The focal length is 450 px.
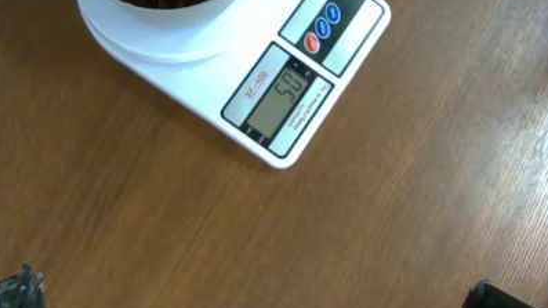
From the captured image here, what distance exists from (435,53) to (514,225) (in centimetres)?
14.1

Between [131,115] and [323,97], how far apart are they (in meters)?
0.14

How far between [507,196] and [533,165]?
0.108ft

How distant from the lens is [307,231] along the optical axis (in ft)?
1.05

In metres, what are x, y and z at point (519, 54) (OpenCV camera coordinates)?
(0.193, -0.078, 0.355)

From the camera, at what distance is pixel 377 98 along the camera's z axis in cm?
34.2

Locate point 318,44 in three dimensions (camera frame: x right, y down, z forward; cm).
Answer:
(3.2, -8.0, 32.9)

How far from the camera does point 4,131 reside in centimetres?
32.4

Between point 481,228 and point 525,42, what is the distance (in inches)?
6.07

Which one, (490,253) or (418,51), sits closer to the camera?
(490,253)

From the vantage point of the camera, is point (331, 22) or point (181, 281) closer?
point (181, 281)

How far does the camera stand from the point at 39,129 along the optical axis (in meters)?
0.33

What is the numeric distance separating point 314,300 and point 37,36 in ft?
0.94

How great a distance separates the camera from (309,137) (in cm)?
31.8

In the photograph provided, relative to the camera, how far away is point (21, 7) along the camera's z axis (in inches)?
13.55

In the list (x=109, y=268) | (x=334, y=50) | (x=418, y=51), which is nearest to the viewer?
(x=109, y=268)

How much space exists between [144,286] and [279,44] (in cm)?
19.5

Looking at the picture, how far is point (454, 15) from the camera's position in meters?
0.36

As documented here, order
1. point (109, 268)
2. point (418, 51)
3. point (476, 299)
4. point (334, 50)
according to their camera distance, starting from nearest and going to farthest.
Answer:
point (476, 299) → point (109, 268) → point (334, 50) → point (418, 51)

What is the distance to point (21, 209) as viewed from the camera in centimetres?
31.3

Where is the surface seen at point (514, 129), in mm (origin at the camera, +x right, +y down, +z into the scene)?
(181, -19, 343)

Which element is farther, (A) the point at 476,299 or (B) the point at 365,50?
(B) the point at 365,50

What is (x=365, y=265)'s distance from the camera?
0.32 metres
